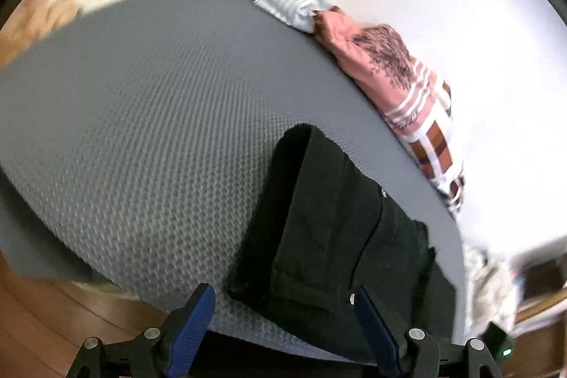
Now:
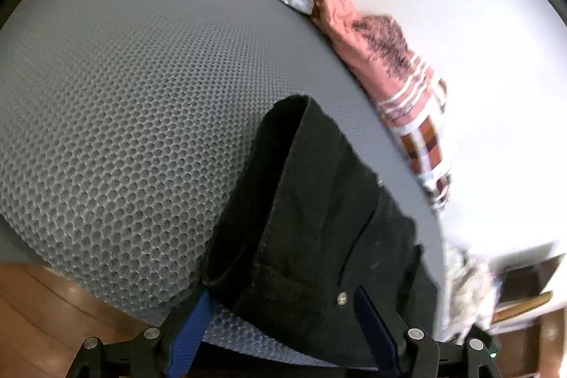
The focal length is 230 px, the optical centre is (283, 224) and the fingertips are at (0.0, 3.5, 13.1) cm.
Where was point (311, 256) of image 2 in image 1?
[321, 262]
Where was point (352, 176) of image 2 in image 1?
[356, 192]
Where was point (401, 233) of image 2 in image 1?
[411, 238]
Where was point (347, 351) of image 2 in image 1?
[359, 347]
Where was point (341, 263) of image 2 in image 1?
[351, 268]
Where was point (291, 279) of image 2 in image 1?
[304, 283]
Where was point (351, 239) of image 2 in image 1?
[358, 246]
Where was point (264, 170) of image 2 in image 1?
[280, 191]
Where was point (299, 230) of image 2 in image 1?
[309, 241]
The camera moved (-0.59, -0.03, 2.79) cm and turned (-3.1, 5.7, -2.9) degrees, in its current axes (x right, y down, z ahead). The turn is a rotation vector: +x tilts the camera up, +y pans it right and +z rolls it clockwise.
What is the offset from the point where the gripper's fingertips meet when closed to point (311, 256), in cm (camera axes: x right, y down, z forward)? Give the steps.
In image 1: (321, 262)
Lens distortion: small
With the camera's turn undone = (321, 262) rotated by (3.1, -5.7, 2.9) degrees = (296, 250)
Parallax in x = 296 - 311 = -15 px
Pixels from centre = 296 - 283 = 13 px
Depth = (focal length · move right - pixels from centre · move ahead) / parallax = (230 · (-0.59) - 13 · 2.79) / (-15) = (-135.7 - 36.27) / (-15) = -171.97 / (-15) = 11.5 cm
Right of the camera = (x - centre x) · depth / focal length = (311 - 283) · 11.5 / 230 = 1.4 cm
Down from the camera = (y - centre y) · depth / focal length = (256 - 224) · 11.5 / 230 = 1.6 cm
Offset = (right, down, depth) - fingertips = (1.4, 1.6, 11.5) - (0.0, 3.5, 13.1) = (1.4, -1.9, -1.6) cm
Would closing now pinch that exact spot? no
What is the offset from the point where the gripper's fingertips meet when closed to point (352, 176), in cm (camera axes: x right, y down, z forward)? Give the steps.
In image 1: (356, 192)
Lens distortion: small
With the camera's turn undone = (356, 192) rotated by (3.1, -5.7, 2.9) degrees = (334, 183)
Parallax in x = 334 - 352 = -18 px
Pixels from centre = 334 - 283 = 51 px
Depth = (focal length · move right - pixels from centre · move ahead) / parallax = (230 · (-0.59) - 51 · 2.79) / (-18) = (-135.7 - 142.29) / (-18) = -277.99 / (-18) = 15.4 cm
Right of the camera ≈ 4.8 cm
Down from the camera ≈ -3.4 cm
Offset = (right, down, depth) - fingertips = (4.8, -3.4, 15.4) - (0.0, 3.5, 13.1) = (4.8, -6.9, 2.3) cm
Would closing now pinch that exact spot? no
